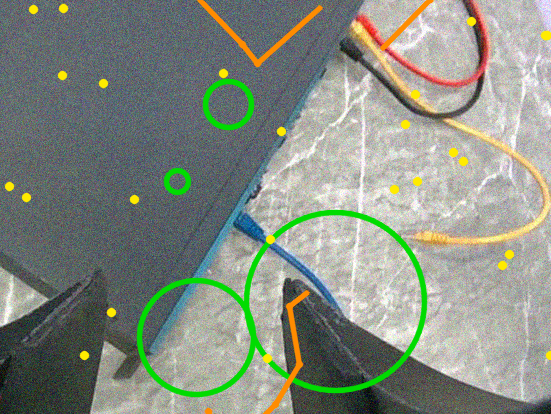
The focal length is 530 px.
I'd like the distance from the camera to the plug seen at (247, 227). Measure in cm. ~42.6cm.
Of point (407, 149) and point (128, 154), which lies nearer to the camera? Point (128, 154).
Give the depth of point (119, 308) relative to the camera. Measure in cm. ~32.9cm.
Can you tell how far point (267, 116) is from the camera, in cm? ~43.9cm.
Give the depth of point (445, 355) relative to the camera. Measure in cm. ~51.8cm.
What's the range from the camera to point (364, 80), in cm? ~57.5cm.
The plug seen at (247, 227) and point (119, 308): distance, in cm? ~13.3cm.
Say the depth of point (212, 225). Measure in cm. ~38.2cm.
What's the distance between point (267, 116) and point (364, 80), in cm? ~17.9cm.
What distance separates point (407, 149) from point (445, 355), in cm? ~21.2cm.
